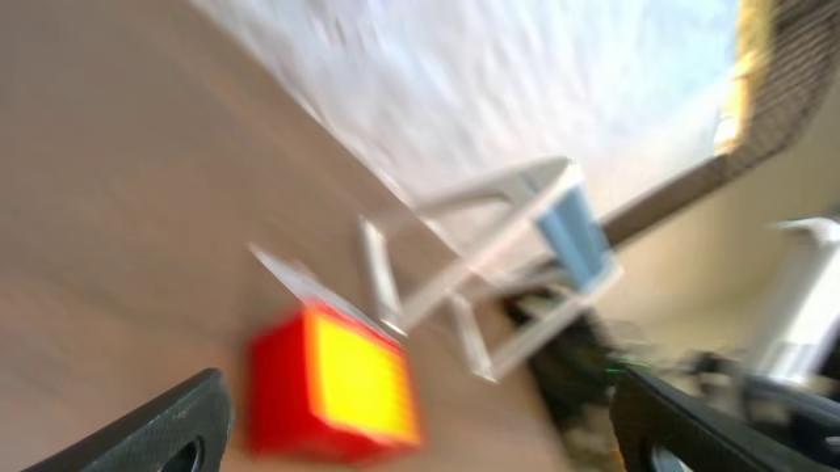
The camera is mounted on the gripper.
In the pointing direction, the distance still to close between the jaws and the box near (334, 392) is 12.2 cm.
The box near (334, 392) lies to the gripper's left.
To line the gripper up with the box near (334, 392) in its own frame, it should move 5.7 cm to the left and 13.2 cm down.
